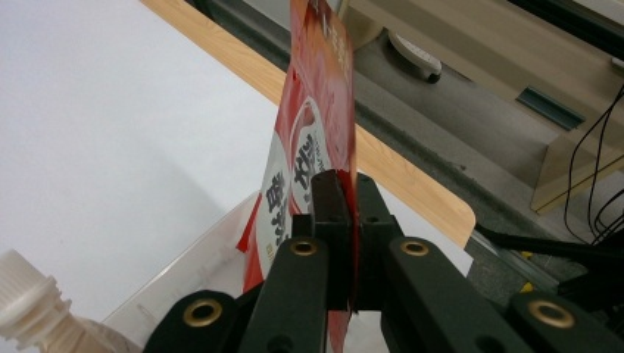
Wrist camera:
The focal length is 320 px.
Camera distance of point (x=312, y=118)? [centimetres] 12.2
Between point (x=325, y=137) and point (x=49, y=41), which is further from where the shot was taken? point (x=49, y=41)
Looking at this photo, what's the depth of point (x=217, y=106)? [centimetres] 39.4
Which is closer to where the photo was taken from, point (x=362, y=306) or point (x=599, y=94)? point (x=362, y=306)
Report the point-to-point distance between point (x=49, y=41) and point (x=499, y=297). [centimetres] 131.2
